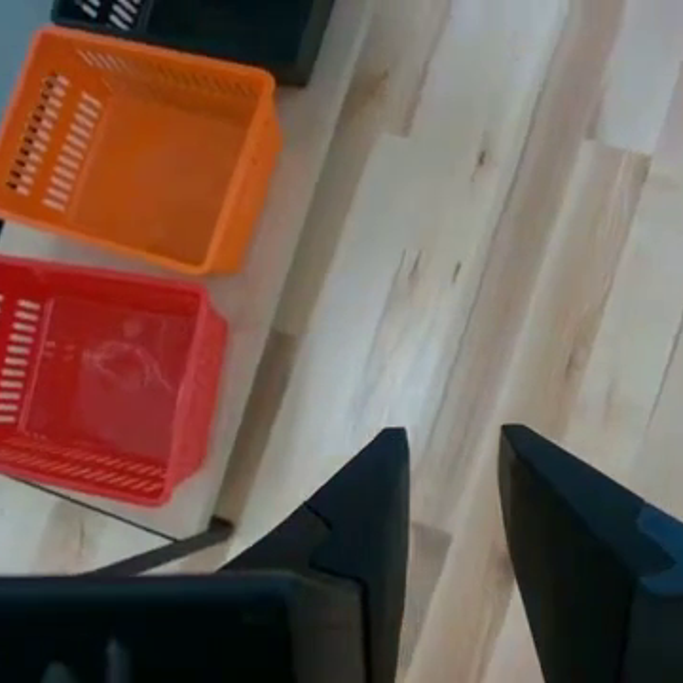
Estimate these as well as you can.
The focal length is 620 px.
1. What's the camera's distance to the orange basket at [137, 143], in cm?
39.5 centimetres.
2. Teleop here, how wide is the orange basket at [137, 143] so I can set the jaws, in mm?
152 millimetres.
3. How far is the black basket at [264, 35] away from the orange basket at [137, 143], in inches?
4.3 inches.
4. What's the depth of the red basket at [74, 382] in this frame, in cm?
38.5 centimetres.
